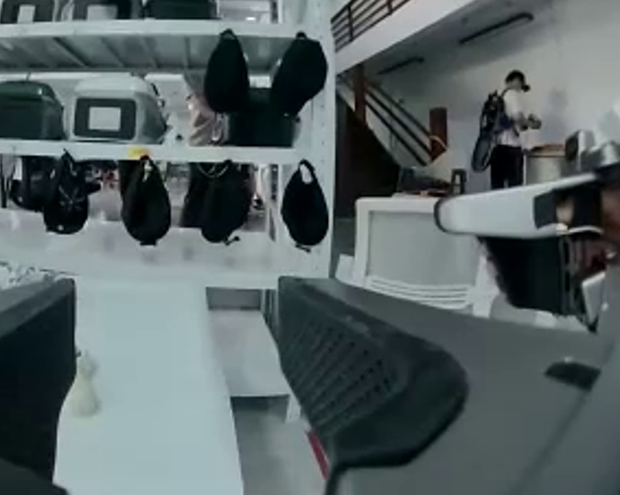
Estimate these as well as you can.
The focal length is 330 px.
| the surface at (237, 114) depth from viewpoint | 111.7 cm |
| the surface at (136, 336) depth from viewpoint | 60.6 cm |
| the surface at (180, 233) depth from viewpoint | 146.2 cm |
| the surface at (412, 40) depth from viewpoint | 431.2 cm |
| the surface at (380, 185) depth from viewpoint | 498.8 cm |
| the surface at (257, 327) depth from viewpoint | 173.3 cm |
